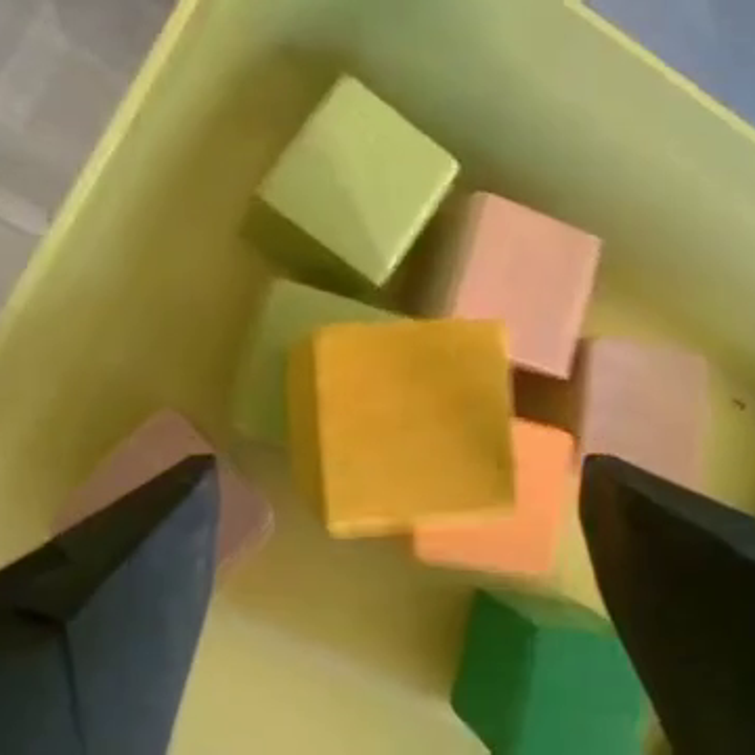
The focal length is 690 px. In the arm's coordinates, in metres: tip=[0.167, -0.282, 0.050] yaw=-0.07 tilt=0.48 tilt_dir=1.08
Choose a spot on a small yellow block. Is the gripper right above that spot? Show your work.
Small yellow block: at (397, 384)
Going straight down, the gripper lands at: (393, 495)
Offset right in the picture ≈ -0.001 m
Offset up in the picture ≈ 0.018 m
Picture right, in the arm's axes = (cos(yaw), sin(yaw)) = (cos(-0.07), sin(-0.07)) = (0.998, -0.070)
Picture up, in the arm's axes = (-sin(yaw), cos(yaw)) = (0.070, 0.998)
Move = offset right · picture right + offset up · picture up = -0.001 · (0.998, -0.070) + 0.018 · (0.070, 0.998) = (0.000, 0.018) m
Goal = tip + move = (0.167, -0.282) + (0.000, 0.018) = (0.167, -0.264) m
Distance to move = √(0.000² + 0.018²) = 0.018 m
Lined up (within 0.02 m)? 0.018 < 0.02, so yes
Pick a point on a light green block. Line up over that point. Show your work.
Light green block: at (355, 187)
Going straight down, the gripper lands at: (393, 495)
Offset right in the picture ≈ -0.003 m
Offset up in the picture ≈ 0.055 m
Picture right, in the arm's axes = (cos(yaw), sin(yaw)) = (cos(-0.07), sin(-0.07)) = (0.998, -0.070)
Picture up, in the arm's axes = (-sin(yaw), cos(yaw)) = (0.070, 0.998)
Move = offset right · picture right + offset up · picture up = -0.003 · (0.998, -0.070) + 0.055 · (0.070, 0.998) = (0.001, 0.055) m
Goal = tip + move = (0.167, -0.282) + (0.001, 0.055) = (0.168, -0.227) m
Distance to move = √(0.001² + 0.055²) = 0.055 m
Already lined up (within 0.02 m)? 0.055 ≥ 0.02, so no
